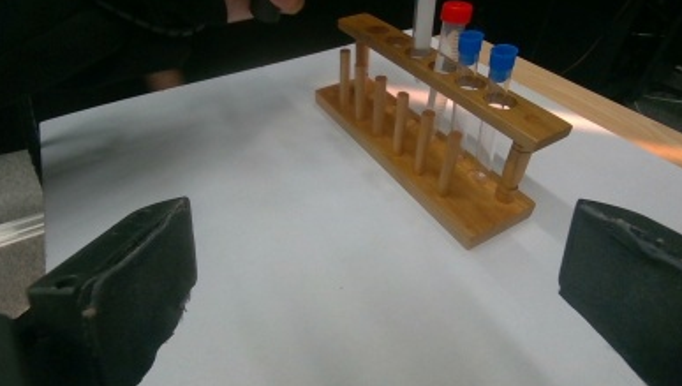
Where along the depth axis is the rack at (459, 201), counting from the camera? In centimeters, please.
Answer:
29.5 centimeters
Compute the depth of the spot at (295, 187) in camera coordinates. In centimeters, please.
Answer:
32.8 centimeters
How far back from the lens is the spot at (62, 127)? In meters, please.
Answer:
0.398 meters
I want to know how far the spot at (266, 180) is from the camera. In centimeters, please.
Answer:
33.6 centimeters
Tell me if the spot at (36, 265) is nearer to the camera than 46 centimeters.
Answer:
no
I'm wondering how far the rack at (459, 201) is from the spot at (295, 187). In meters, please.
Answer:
0.134 meters
